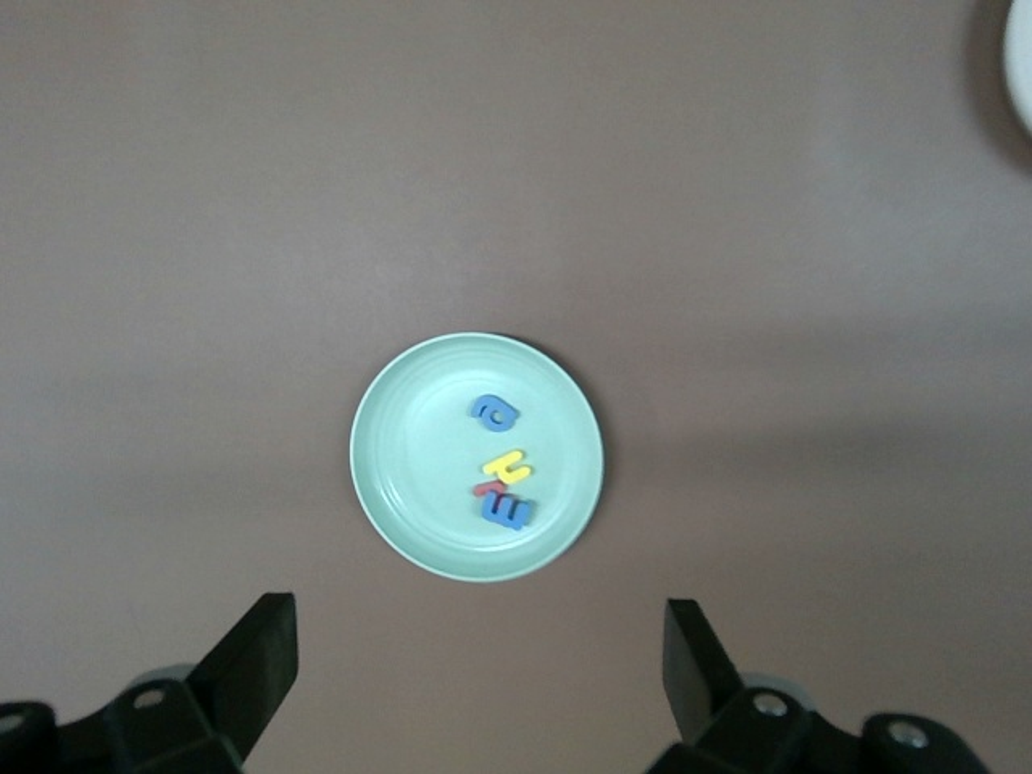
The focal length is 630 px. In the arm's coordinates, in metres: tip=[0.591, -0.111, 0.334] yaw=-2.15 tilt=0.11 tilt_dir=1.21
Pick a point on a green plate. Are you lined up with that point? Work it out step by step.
Green plate: at (421, 450)
Where the gripper would land: (552, 424)
Offset right in the image ≈ -0.108 m
Offset up in the image ≈ -0.022 m
Image right, in the arm's axes = (cos(yaw), sin(yaw)) = (cos(-2.15), sin(-2.15)) = (-0.547, -0.837)
Image up, in the arm's axes = (-sin(yaw), cos(yaw)) = (0.837, -0.547)
Move = offset right * image right + offset up * image up = -0.108 * (-0.547, -0.837) + (-0.022) * (0.837, -0.547) = (0.041, 0.102) m
Target = tip + move = (0.591, -0.111) + (0.041, 0.102) = (0.632, -0.009) m
Length of the move = sqrt(0.041^2 + 0.102^2) = 0.110 m
Lined up (within 0.02 m)? 0.110 >= 0.02, so no
